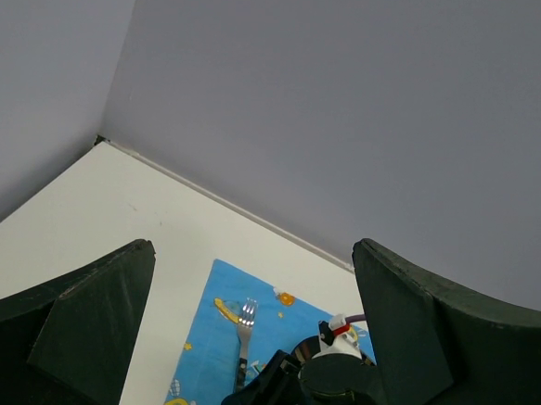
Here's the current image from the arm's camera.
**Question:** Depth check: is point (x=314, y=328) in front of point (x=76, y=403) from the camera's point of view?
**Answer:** no

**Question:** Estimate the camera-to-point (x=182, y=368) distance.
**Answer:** 45.8 cm

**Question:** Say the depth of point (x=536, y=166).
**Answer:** 66.4 cm

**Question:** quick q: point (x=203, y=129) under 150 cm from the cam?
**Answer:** yes

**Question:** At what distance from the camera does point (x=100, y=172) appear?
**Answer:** 64.2 cm

